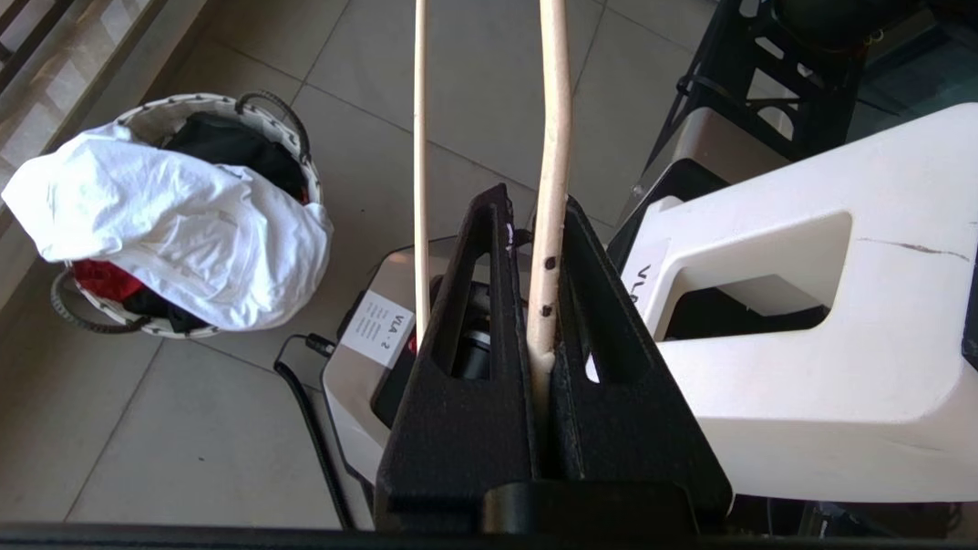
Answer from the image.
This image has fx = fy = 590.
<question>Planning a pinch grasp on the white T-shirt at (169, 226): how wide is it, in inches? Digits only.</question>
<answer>7.5</answer>
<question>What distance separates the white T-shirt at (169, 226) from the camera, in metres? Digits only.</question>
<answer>0.788</answer>
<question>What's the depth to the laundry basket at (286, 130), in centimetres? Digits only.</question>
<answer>91.9</answer>
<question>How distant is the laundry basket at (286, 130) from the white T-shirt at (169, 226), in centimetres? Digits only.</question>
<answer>23.1</answer>
